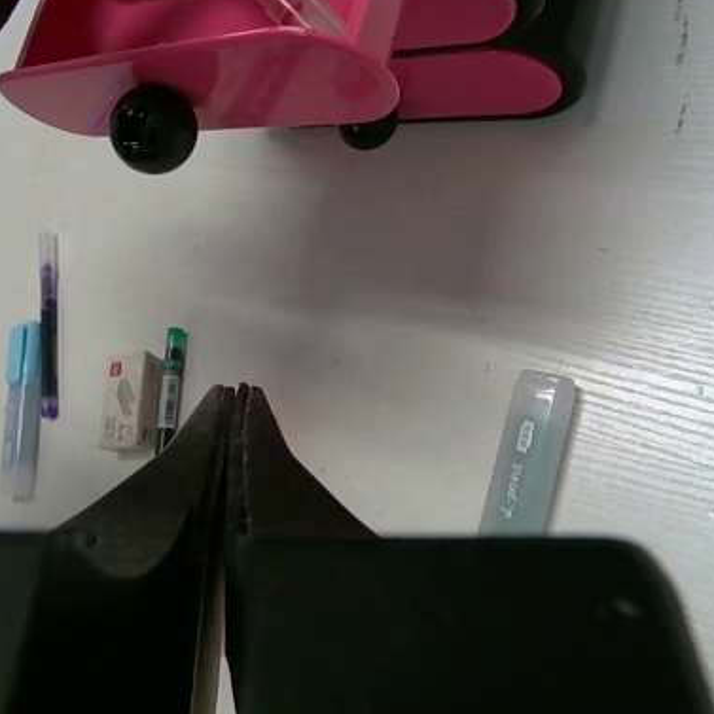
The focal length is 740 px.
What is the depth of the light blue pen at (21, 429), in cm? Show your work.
True size ≈ 11.9 cm
Edge pixels: (17, 501), (27, 323)
Size in the image = √((27 − 17)² + (501 − 323)²) = 178 px
Distance = focal length × true size / size in the image = 740 × 11.9 / 178 = 49.5 cm
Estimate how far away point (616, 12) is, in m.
0.334
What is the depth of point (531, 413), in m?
0.293
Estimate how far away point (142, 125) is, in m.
0.251
